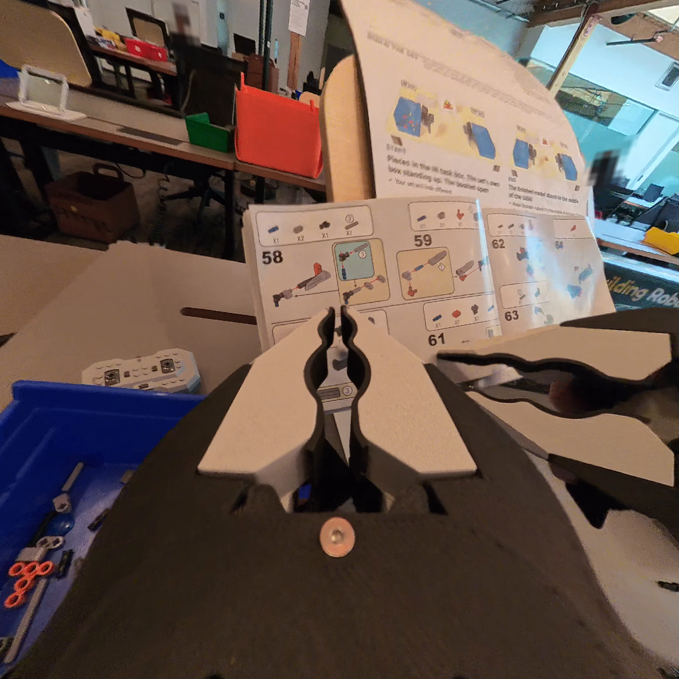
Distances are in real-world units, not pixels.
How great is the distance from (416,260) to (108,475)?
0.314 meters

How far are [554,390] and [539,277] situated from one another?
0.124m

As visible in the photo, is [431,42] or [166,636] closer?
[166,636]

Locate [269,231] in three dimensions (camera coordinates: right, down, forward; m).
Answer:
(-0.040, -0.061, 0.162)

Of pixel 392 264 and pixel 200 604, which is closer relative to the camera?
pixel 200 604

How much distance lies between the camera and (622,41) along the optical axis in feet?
14.808

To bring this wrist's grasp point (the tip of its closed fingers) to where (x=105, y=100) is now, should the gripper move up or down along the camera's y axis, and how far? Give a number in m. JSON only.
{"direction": "up", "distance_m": 1.345}

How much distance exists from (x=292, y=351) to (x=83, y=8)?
4612 mm

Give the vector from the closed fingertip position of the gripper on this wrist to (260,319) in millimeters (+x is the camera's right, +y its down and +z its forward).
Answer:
(-47, 4, 18)

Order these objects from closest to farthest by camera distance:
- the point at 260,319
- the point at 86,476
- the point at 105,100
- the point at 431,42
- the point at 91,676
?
the point at 91,676 < the point at 260,319 < the point at 431,42 < the point at 86,476 < the point at 105,100

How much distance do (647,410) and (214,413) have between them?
0.185m

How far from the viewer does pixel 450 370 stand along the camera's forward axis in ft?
0.606

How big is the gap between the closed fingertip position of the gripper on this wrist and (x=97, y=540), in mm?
121

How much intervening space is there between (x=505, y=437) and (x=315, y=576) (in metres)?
0.053

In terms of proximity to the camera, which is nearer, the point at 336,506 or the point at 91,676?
the point at 91,676

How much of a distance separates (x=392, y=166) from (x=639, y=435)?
0.617 ft

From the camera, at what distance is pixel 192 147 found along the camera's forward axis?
1.389 metres

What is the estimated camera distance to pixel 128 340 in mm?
364

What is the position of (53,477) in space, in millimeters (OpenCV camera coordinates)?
(-227, 110, 227)

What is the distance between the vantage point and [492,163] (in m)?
0.234

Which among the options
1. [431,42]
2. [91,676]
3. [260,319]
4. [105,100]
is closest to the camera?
[91,676]

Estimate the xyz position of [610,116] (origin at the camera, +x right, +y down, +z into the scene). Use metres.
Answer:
(4.710, -3.868, 4.950)

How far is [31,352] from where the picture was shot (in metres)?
0.322

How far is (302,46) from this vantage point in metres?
4.784

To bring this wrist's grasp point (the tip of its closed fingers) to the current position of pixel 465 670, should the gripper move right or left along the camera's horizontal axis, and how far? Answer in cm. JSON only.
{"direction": "right", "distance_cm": 1.6}

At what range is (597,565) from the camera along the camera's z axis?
11.92 inches

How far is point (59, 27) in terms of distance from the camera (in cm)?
110.0
